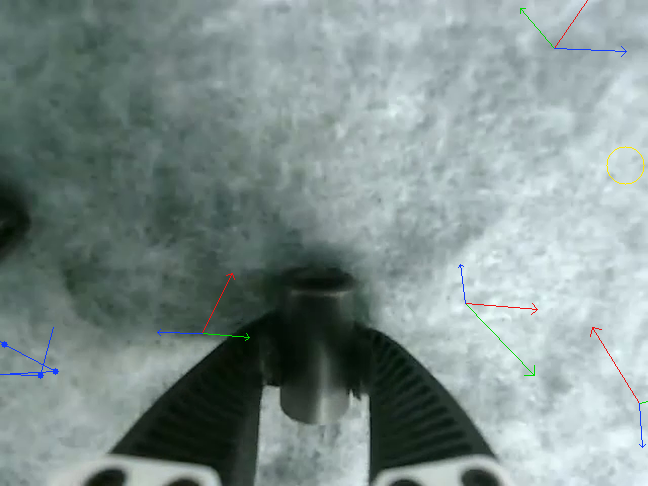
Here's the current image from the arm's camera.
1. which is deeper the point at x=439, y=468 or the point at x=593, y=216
point at x=593, y=216
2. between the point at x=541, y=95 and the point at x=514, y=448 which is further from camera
point at x=514, y=448
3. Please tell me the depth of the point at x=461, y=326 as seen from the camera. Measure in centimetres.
11.4
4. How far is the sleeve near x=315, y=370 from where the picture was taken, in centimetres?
10.5
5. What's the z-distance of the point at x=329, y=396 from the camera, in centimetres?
10.7
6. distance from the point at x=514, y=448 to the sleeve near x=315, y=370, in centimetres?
6.5
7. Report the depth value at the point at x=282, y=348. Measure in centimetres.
10.8
